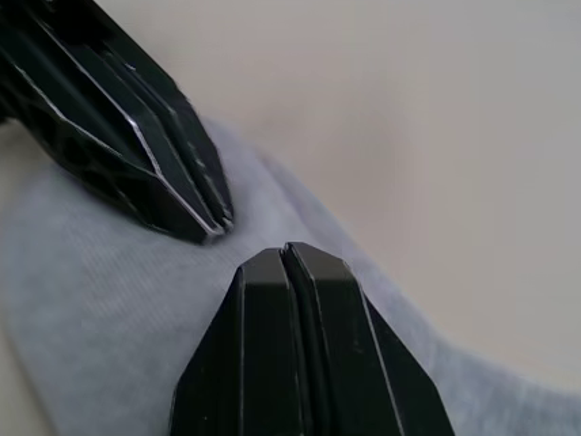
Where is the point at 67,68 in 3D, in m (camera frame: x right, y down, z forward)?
(-0.056, -0.037, 0.129)

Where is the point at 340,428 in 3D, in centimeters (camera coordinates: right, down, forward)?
(0.5, 2.2, 5.7)

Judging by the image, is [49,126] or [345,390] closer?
[345,390]

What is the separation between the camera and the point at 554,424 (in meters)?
0.09

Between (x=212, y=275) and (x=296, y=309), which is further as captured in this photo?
(x=212, y=275)

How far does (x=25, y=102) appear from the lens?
0.13 meters

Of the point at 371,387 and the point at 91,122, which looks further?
the point at 91,122

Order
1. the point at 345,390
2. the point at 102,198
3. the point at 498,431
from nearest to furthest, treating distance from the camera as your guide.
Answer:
the point at 345,390, the point at 498,431, the point at 102,198

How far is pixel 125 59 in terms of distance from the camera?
5.38 inches

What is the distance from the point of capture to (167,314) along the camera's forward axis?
10.5 centimetres

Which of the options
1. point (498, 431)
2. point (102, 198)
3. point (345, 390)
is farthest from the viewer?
point (102, 198)

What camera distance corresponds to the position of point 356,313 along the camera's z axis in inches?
2.74

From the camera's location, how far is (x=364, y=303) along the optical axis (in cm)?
7.2

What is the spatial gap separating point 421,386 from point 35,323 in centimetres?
8.5

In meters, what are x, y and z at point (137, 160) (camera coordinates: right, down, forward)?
(-0.035, -0.013, 0.121)

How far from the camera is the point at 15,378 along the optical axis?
0.343 feet

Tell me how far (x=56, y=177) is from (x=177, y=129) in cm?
3.8

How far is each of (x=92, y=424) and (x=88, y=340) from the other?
0.054 feet

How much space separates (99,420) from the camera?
3.81 inches

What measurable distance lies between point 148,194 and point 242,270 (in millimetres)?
53

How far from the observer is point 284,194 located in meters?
0.14
